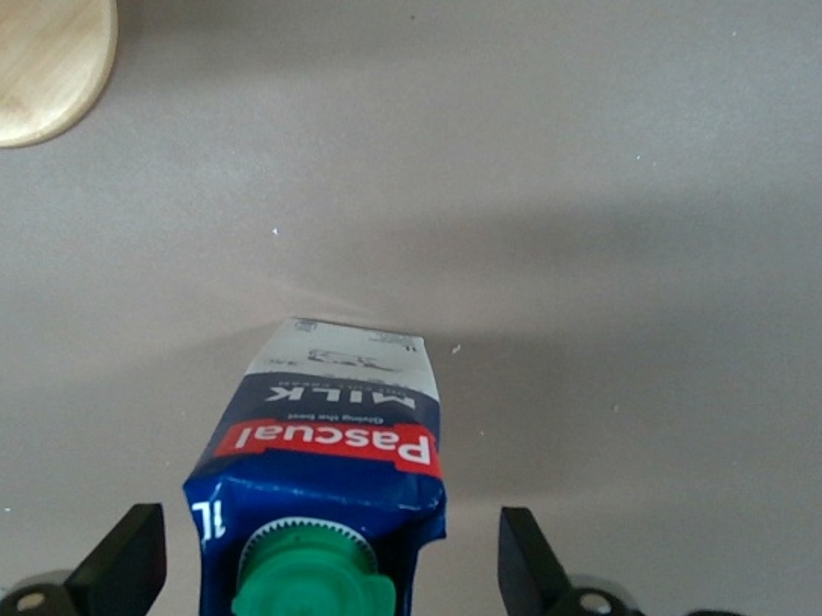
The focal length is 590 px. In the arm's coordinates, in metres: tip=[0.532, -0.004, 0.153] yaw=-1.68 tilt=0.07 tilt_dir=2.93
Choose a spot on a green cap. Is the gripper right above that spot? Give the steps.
Green cap: pixel (311, 603)
Spot straight below the gripper: (331, 543)
Offset right in the picture ≈ -0.002 m
Offset up in the picture ≈ 0.007 m (measured parallel to the ground, though from here the point appears below the landing spot)
Picture right, in the arm's axes = (cos(yaw), sin(yaw)) = (cos(-1.68), sin(-1.68)) = (-0.109, -0.994)
Picture up, in the arm's axes = (-sin(yaw), cos(yaw)) = (0.994, -0.109)
Move = offset right * picture right + offset up * picture up = -0.002 * (-0.109, -0.994) + 0.007 * (0.994, -0.109) = (0.007, 0.001) m
Target = tip + move = (0.532, -0.004) + (0.007, 0.001) = (0.539, -0.003) m
Length of the move = sqrt(0.007^2 + 0.001^2) = 0.007 m
Lined up (within 0.02 m)? 0.007 < 0.02, so yes
